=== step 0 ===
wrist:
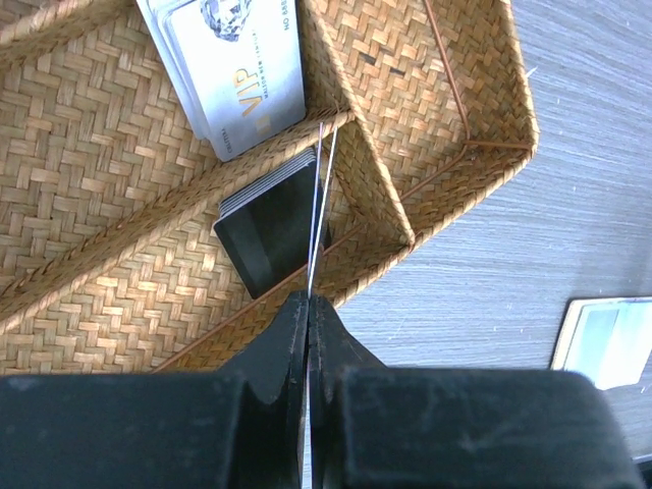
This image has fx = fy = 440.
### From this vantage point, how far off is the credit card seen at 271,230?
0.239 m.

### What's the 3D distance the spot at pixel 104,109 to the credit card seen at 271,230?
0.102 m.

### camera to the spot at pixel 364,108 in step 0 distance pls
0.269 m.

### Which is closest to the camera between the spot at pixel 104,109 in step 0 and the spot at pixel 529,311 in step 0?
The spot at pixel 104,109 in step 0.

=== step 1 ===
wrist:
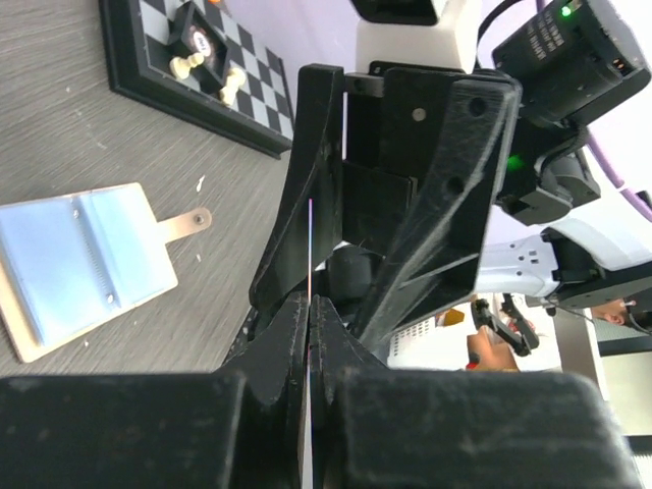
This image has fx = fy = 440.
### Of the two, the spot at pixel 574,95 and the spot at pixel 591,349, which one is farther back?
The spot at pixel 591,349.

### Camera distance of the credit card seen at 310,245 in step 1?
0.226 m.

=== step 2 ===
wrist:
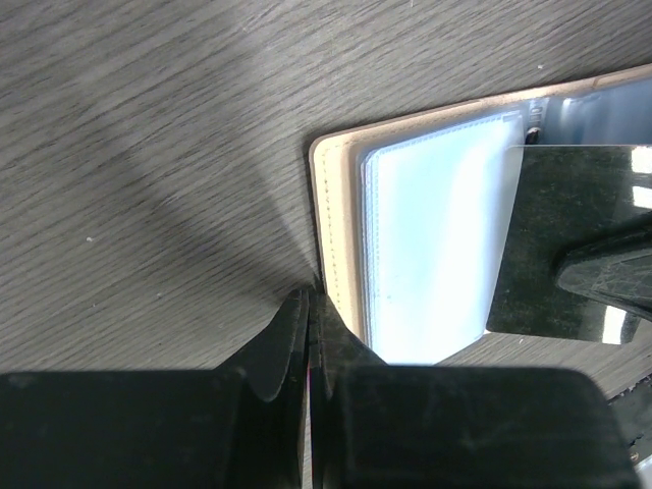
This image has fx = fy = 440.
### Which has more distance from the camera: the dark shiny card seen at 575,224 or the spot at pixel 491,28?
The dark shiny card seen at 575,224.

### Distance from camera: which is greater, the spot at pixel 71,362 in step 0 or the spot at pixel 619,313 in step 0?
The spot at pixel 619,313 in step 0.

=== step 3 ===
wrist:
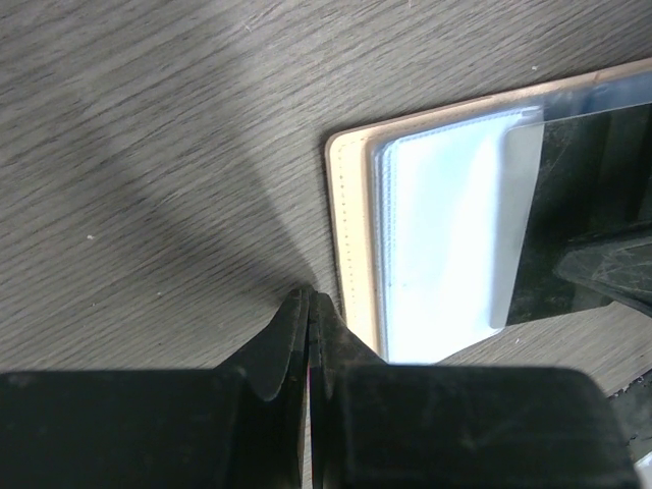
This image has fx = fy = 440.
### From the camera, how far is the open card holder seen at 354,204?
0.141 m.

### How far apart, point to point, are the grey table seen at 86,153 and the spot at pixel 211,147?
0.030 m.

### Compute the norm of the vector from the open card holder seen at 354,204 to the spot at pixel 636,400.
0.282 m.

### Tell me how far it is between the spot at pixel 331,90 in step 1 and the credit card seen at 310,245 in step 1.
0.076 m.

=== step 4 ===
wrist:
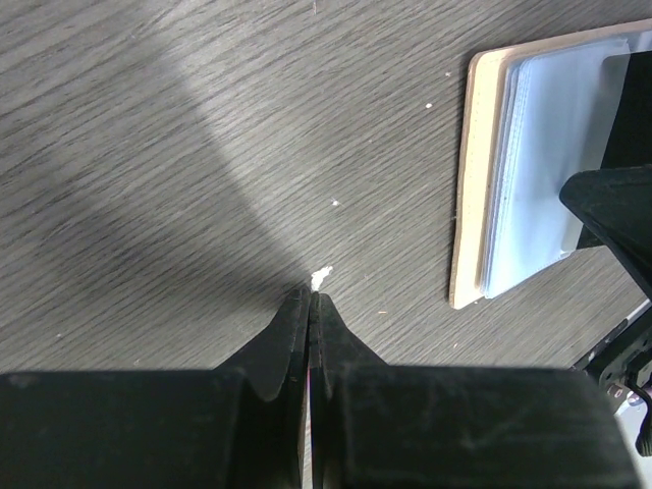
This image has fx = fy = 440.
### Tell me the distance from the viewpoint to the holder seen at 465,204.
0.170 m.

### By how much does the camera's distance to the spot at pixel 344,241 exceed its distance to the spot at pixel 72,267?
0.042 m.

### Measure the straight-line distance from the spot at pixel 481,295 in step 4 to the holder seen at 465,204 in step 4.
0.050 m.

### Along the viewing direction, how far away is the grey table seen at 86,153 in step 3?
0.105 m.

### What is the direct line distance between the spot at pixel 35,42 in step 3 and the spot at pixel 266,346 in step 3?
0.082 m.

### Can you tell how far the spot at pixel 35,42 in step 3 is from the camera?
0.092 m.

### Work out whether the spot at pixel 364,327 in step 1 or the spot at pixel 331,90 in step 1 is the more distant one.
The spot at pixel 331,90 in step 1.

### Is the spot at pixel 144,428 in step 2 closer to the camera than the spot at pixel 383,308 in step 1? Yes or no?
Yes.

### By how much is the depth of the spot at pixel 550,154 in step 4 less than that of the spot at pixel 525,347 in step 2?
0.046 m.

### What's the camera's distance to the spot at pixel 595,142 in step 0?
0.375 m.

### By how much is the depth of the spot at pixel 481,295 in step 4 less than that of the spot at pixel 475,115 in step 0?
0.098 m.

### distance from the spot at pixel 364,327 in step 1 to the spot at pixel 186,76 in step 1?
0.389 m.

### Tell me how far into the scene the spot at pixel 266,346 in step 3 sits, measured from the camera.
0.094 m.

